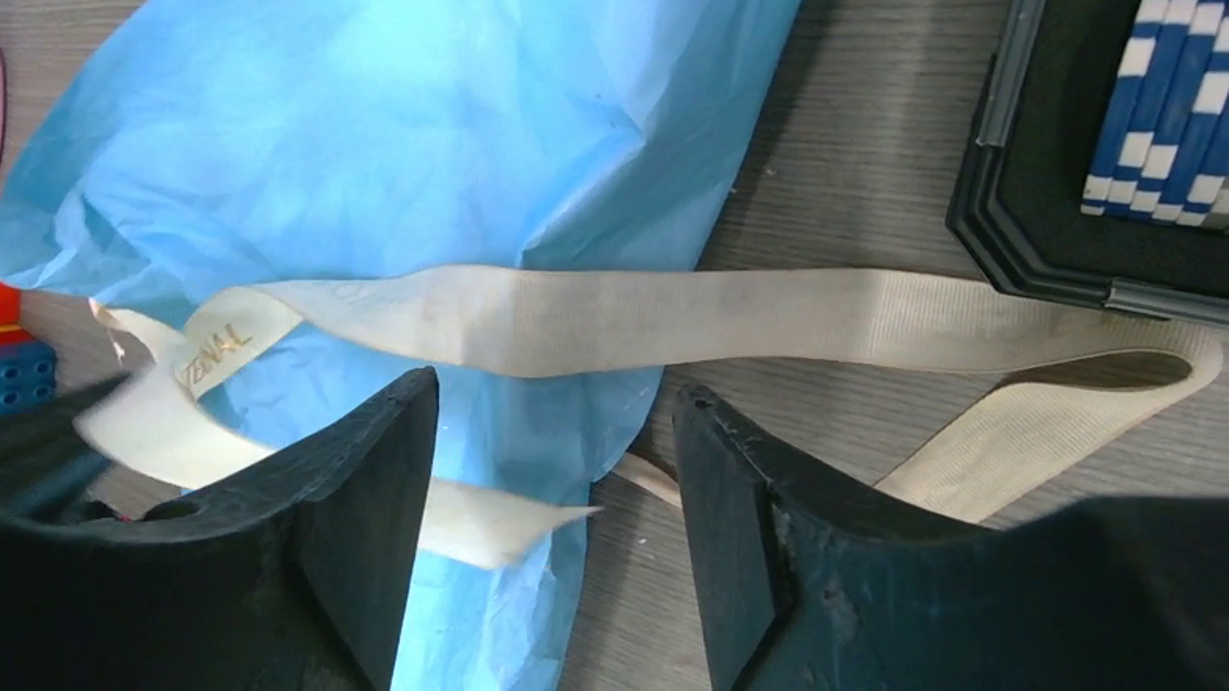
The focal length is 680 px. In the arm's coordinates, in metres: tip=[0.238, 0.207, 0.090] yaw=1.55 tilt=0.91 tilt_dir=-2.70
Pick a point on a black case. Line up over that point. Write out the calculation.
Black case: at (1055, 254)
Spot straight below the gripper: (602, 374)
Gap right in the image: about 0.092 m
Gap up in the image: about 0.031 m
Image right, in the arm's axes = (cos(yaw), sin(yaw)) = (cos(1.55), sin(1.55)) = (0.021, 1.000)
Image up, in the arm's axes = (-sin(yaw), cos(yaw)) = (-1.000, 0.021)
Move = gap right * image right + gap up * image up = 0.092 * (0.021, 1.000) + 0.031 * (-1.000, 0.021) = (-0.029, 0.093) m
Target = tip + move = (0.238, 0.207) + (-0.029, 0.093) = (0.209, 0.300) m
Distance to move = sqrt((-0.029)^2 + 0.093^2) = 0.097 m
Lined up to begin with (within 0.02 m)? 0.097 >= 0.02, so no
